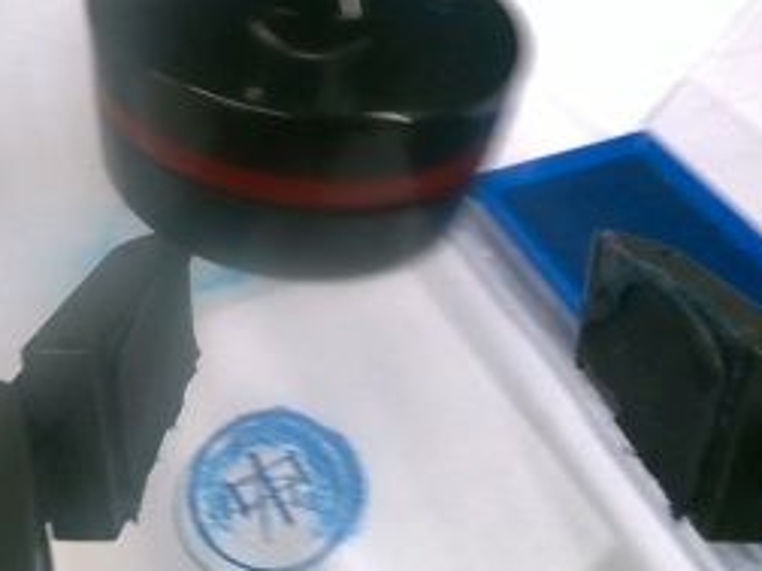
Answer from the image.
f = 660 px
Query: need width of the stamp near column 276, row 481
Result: About 45 millimetres.
